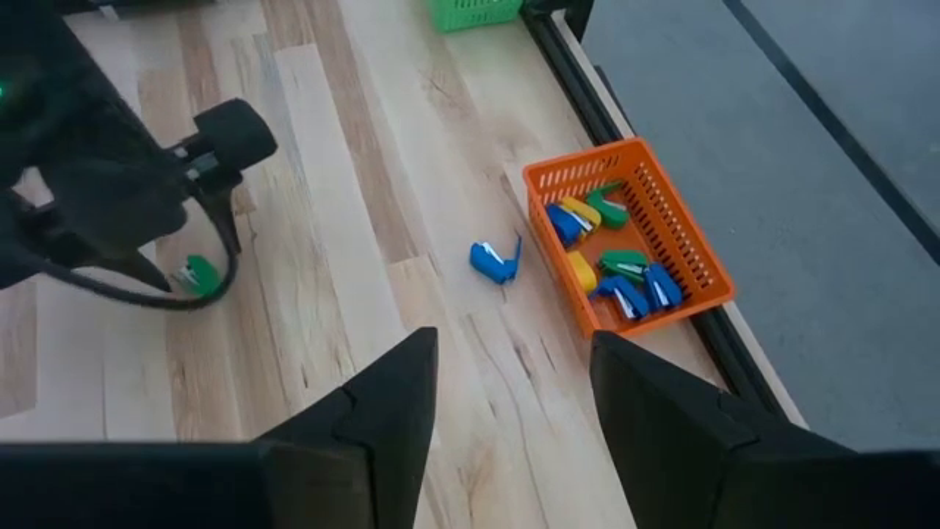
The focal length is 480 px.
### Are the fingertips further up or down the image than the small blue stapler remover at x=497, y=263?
down

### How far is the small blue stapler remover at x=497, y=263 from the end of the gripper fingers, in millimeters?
280 mm

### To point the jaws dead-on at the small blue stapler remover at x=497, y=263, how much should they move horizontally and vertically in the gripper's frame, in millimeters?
right by 10 mm / down by 79 mm

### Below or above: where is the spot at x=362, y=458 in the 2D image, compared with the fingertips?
below

